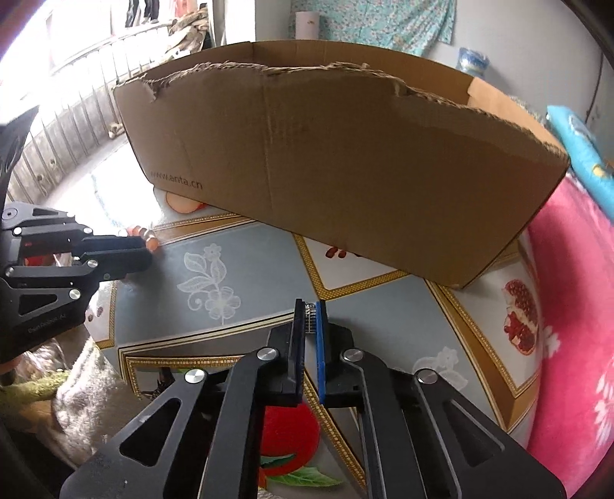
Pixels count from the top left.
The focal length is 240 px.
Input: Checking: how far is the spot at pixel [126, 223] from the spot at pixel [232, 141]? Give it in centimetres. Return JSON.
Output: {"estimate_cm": 17.2}
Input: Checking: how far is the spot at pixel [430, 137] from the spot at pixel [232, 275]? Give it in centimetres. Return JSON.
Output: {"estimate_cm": 15.6}
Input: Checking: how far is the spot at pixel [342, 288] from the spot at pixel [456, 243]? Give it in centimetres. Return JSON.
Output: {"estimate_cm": 8.5}
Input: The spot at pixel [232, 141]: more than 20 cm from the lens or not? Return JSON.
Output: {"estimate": false}
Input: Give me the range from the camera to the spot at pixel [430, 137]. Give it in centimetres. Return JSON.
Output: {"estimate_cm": 9.3}
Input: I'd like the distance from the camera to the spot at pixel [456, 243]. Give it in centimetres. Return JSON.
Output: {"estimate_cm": 13.9}
